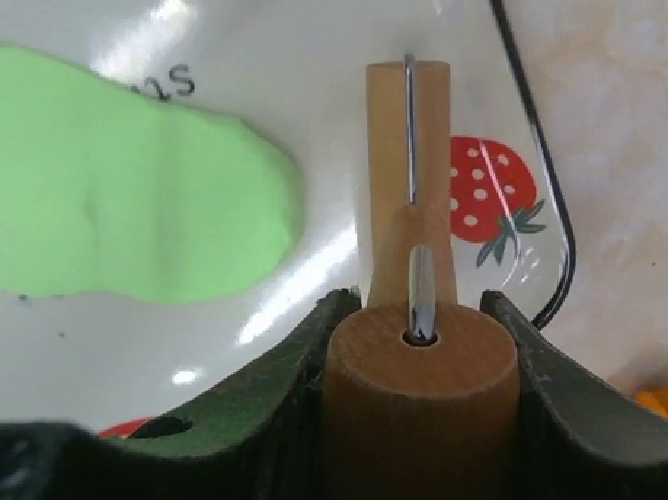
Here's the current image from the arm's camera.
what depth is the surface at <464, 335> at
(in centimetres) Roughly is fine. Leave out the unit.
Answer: 10
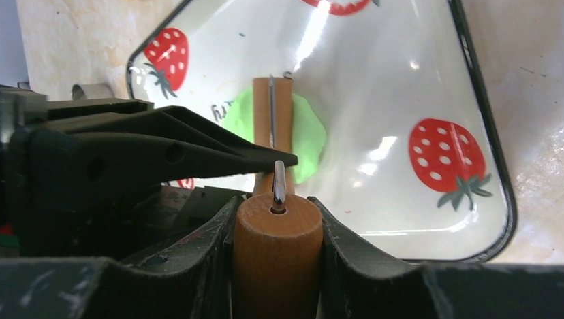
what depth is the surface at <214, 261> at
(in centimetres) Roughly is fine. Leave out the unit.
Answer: 8
